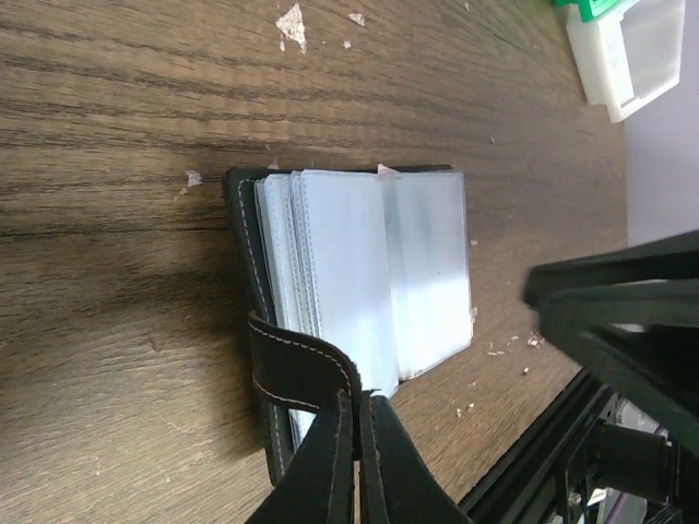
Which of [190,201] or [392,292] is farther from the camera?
[392,292]

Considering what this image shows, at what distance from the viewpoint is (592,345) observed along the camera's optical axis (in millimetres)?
138

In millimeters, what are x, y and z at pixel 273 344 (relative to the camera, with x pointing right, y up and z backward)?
(-22, -22, -117)

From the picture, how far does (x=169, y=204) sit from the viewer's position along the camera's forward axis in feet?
0.431

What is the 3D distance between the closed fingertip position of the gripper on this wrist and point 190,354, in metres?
0.067

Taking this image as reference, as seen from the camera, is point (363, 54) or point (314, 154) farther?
point (363, 54)

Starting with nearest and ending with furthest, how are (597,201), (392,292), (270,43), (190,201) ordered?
(190,201)
(270,43)
(392,292)
(597,201)

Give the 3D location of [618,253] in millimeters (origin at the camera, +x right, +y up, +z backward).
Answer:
(100, 5, -159)

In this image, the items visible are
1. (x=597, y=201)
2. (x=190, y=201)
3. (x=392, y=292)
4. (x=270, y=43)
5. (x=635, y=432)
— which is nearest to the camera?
(x=190, y=201)

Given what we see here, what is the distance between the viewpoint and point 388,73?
0.211m

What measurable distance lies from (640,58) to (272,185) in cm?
51.5

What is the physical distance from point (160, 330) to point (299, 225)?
0.053m

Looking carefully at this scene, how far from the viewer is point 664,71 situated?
437 mm

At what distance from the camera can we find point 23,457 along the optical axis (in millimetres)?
104

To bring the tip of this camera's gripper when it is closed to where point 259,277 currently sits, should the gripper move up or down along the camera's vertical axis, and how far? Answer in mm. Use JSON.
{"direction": "up", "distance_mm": 31}

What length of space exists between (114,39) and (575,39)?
1.445 feet

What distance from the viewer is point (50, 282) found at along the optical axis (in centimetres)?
10.9

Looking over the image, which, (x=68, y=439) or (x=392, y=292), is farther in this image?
(x=392, y=292)

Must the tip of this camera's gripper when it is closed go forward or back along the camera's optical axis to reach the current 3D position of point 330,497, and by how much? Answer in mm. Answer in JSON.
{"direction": "back", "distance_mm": 41}

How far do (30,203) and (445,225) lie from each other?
0.565 feet

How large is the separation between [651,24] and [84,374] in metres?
0.623

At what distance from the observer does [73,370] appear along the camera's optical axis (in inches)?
4.42

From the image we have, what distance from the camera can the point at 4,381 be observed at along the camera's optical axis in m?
0.102

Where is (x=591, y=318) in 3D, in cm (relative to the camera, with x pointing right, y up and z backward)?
(7.6, -1.7, -13.6)

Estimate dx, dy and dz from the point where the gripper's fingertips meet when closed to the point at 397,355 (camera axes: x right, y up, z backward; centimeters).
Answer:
(1.8, -0.5, -9.4)

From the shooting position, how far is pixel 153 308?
128mm

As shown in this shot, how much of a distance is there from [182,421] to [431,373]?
0.471ft
